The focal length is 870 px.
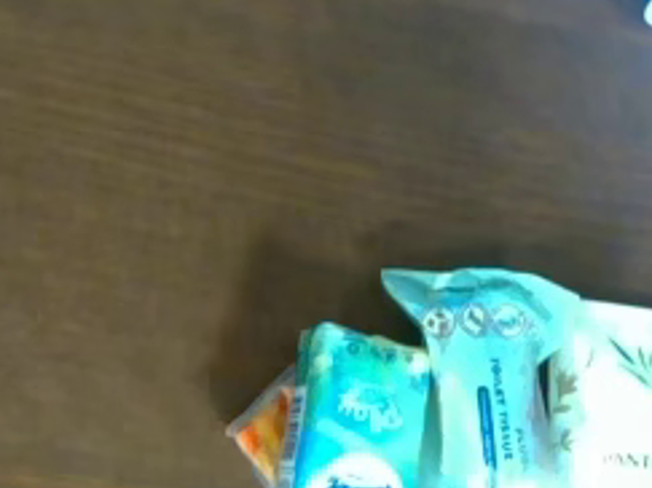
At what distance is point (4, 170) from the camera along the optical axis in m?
0.38

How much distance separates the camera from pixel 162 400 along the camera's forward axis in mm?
379

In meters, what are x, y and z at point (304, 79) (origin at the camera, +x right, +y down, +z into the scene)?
(-0.011, -0.076, 0.406)

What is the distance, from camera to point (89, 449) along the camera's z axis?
1.220 feet

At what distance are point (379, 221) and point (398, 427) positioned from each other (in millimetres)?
100

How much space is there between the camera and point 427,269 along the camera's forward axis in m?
0.40

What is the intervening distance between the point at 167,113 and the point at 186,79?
0.73 inches

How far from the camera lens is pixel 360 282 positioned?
15.71 inches

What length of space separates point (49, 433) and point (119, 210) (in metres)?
0.10

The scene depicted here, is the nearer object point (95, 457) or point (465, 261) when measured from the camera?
point (95, 457)

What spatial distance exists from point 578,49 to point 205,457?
255 millimetres

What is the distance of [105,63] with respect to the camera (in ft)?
1.29

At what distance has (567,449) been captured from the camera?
1.217 ft

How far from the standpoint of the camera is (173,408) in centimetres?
37.9

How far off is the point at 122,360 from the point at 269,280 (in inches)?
2.96

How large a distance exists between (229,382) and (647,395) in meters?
0.18

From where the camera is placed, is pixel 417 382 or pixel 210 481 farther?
pixel 210 481

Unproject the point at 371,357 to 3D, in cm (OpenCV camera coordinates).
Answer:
(1.7, 4.5, 34.9)

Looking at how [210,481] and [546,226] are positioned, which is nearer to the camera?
[210,481]

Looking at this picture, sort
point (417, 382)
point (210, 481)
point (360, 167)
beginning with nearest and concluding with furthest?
point (417, 382)
point (210, 481)
point (360, 167)

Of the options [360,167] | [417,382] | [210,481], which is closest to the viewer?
[417,382]

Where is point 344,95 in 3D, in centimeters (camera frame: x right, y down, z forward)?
(0.7, -6.8, 40.8)

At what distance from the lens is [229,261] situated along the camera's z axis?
391mm
